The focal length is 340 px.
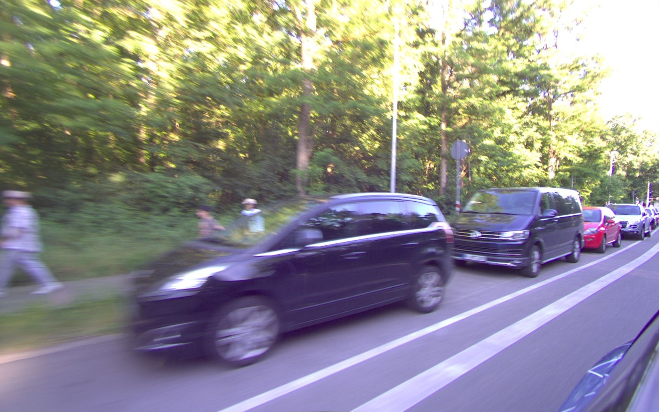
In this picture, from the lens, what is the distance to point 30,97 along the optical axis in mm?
9421

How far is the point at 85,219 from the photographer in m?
8.73

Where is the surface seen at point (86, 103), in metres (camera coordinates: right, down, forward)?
(-5.57, -2.21, 7.95)

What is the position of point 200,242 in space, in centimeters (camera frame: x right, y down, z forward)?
(-136, 42, 372)

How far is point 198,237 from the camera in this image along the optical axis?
4431 millimetres

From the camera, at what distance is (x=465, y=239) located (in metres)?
7.55

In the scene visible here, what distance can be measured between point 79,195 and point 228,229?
7539 mm

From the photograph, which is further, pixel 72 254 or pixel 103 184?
pixel 103 184

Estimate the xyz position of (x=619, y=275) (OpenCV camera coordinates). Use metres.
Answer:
(6.24, 1.50, 7.23)

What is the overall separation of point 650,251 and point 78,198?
17.8 meters

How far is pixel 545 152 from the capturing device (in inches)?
1245

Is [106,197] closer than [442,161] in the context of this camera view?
Yes

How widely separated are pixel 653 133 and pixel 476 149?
65.6 meters

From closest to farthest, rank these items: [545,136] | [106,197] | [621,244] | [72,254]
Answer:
[72,254] < [106,197] < [621,244] < [545,136]

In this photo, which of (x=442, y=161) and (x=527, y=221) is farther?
(x=442, y=161)

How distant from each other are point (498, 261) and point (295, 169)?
7053 millimetres

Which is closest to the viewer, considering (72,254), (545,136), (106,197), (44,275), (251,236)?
(251,236)

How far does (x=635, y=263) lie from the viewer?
28.8 feet

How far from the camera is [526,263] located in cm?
690

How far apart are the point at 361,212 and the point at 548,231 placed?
5.61 metres

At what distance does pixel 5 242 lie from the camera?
5238 millimetres

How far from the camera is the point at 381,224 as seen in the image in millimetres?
4297

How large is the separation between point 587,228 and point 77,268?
14.0 m
